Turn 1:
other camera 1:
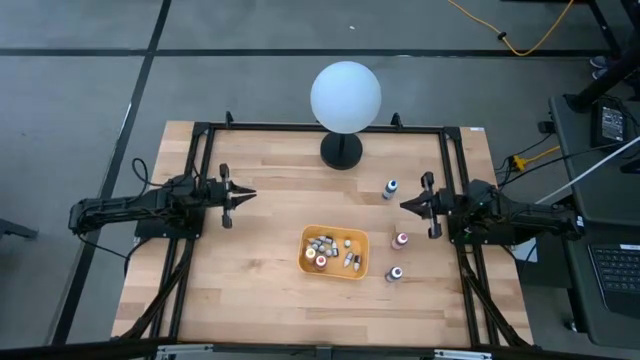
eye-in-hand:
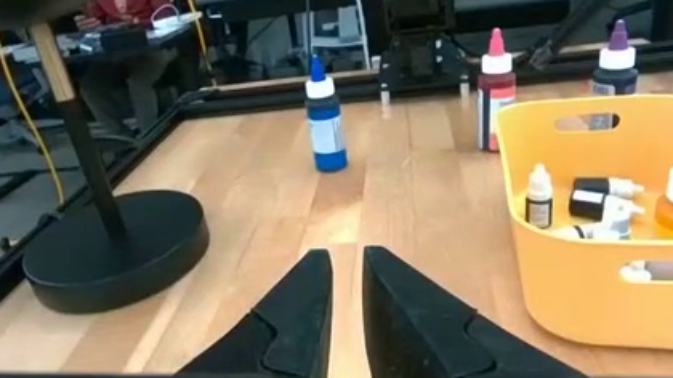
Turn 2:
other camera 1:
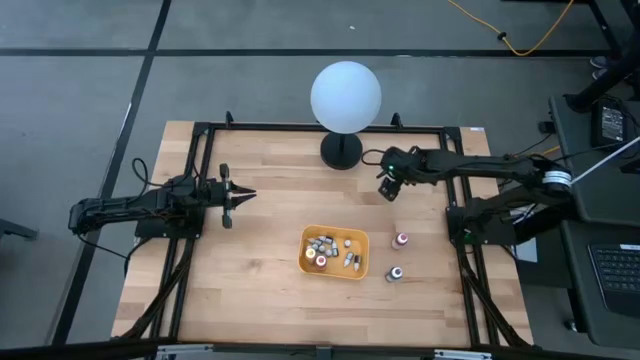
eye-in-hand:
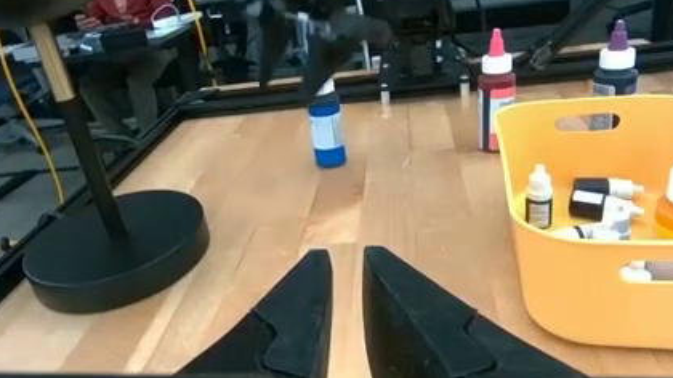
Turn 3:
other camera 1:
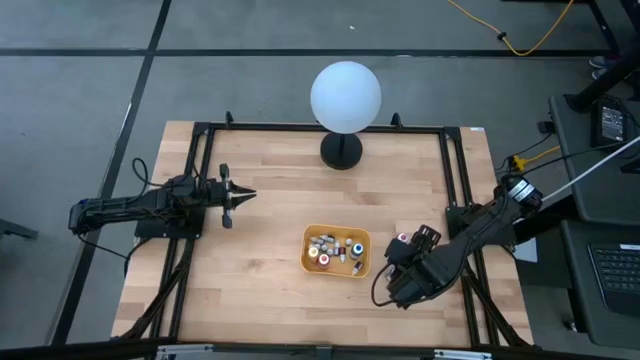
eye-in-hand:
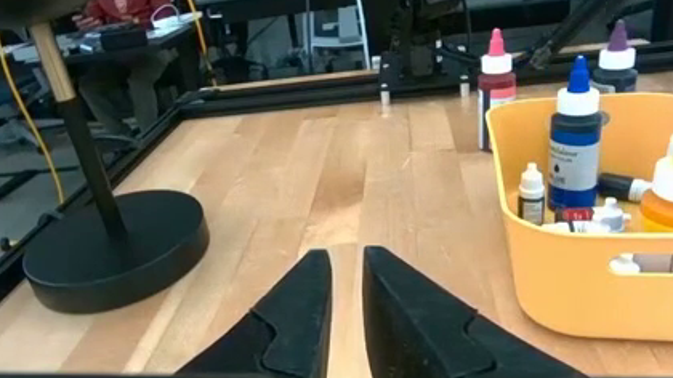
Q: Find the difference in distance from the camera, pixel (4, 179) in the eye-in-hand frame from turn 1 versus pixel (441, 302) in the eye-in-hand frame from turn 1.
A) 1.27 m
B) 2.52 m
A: B) 2.52 m
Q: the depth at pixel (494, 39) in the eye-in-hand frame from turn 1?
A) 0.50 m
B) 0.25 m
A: A) 0.50 m
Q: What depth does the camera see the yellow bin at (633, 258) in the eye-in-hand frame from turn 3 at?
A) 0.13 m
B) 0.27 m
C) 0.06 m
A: B) 0.27 m
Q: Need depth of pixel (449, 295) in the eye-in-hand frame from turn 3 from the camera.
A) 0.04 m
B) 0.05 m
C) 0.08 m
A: C) 0.08 m
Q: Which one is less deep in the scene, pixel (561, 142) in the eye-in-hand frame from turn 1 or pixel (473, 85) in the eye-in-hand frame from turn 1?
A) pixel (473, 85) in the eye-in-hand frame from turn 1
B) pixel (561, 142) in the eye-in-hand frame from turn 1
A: B) pixel (561, 142) in the eye-in-hand frame from turn 1
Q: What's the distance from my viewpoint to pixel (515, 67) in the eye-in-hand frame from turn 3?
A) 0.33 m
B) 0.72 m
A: B) 0.72 m
